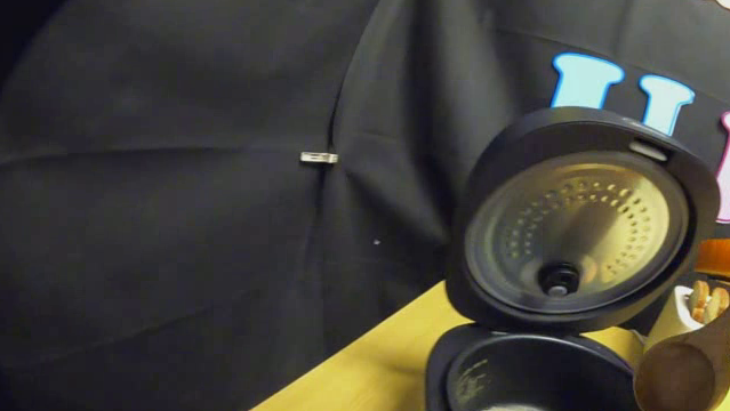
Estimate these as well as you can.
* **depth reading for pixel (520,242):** 29.6 centimetres
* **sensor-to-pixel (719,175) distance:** 50.4 centimetres
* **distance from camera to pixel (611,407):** 25.4 centimetres
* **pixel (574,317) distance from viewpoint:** 30.7 centimetres
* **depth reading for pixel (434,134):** 86.9 centimetres
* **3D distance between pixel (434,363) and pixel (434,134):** 69.5 centimetres
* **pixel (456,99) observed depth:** 83.0 centimetres
